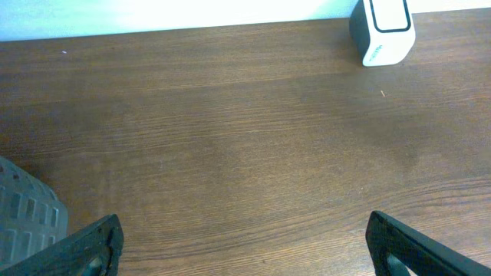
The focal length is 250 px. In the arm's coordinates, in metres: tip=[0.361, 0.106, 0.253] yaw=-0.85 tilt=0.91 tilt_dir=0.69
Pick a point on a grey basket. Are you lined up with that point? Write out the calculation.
Grey basket: at (33, 211)
Where the gripper would land if it went straight down: (235, 251)
Gap right in the picture: about -0.215 m
Gap up in the picture: about 0.031 m
Picture right, in the arm's axes = (cos(yaw), sin(yaw)) = (cos(-0.85), sin(-0.85)) = (0.660, -0.751)
Picture up, in the arm's axes = (-sin(yaw), cos(yaw)) = (0.751, 0.660)
Move = gap right * picture right + gap up * picture up = -0.215 * (0.660, -0.751) + 0.031 * (0.751, 0.660) = (-0.119, 0.182) m
Target = tip + move = (0.361, 0.106) + (-0.119, 0.182) = (0.242, 0.288) m
Length of the move = sqrt((-0.119)^2 + 0.182^2) = 0.217 m
Lined up (within 0.02 m)? 0.217 >= 0.02, so no
